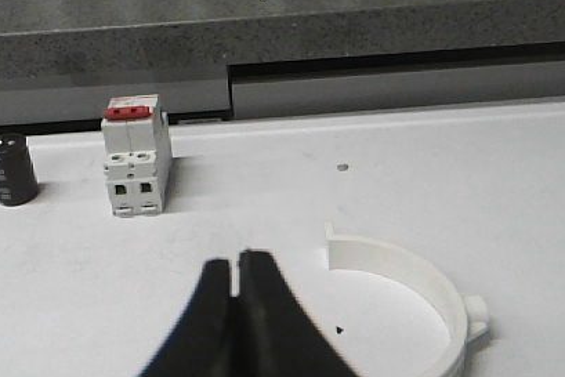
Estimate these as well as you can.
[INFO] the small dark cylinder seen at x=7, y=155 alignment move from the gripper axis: left 16.4 cm and down 12.0 cm
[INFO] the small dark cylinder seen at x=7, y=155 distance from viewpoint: 48.1 cm
